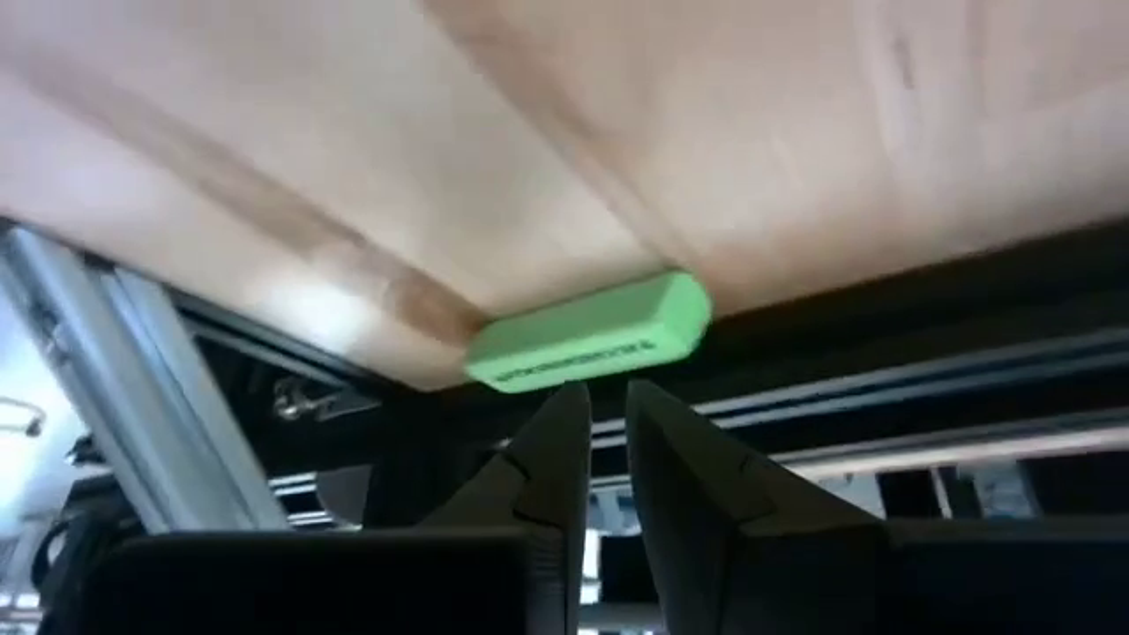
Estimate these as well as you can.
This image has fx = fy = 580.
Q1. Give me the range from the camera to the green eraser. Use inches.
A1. Approx. 5 inches.

